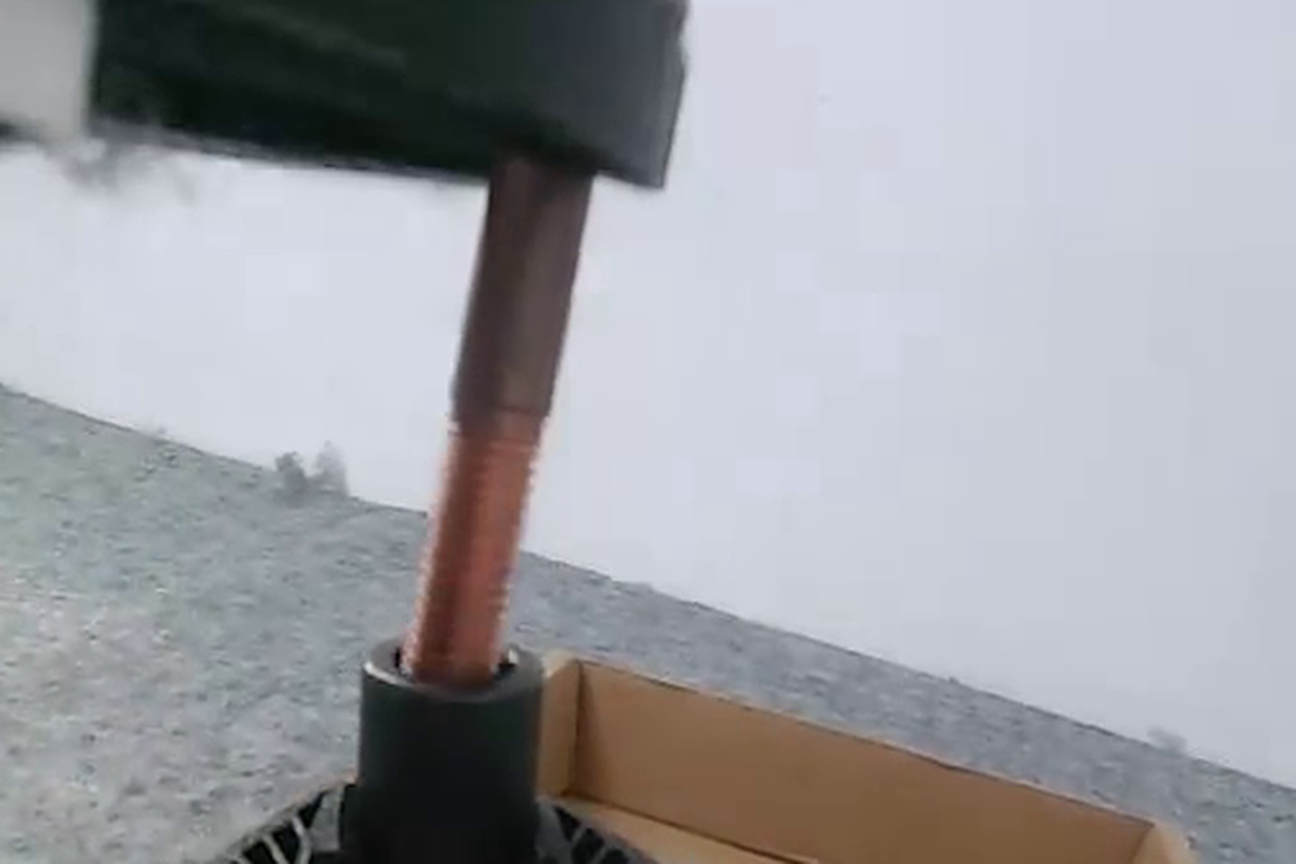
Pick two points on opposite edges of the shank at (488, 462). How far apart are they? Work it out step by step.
Actual size ≈ 4.8 cm
Edges: (447, 684), (545, 166)
Size in pixels = sqrt((545 - 447)^2 + (684 - 166)^2) = 527 px
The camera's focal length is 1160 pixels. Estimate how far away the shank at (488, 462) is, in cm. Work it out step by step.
Depth = focal length * actual size / size in pixels = 1160 * 4.8 / 527 = 10.6 cm
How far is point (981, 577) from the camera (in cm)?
39.2
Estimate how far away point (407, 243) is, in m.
0.457
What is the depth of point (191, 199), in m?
0.502
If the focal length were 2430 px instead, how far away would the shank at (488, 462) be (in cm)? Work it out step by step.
Depth = focal length * actual size / size in pixels = 2430 * 4.8 / 527 = 22.1 cm
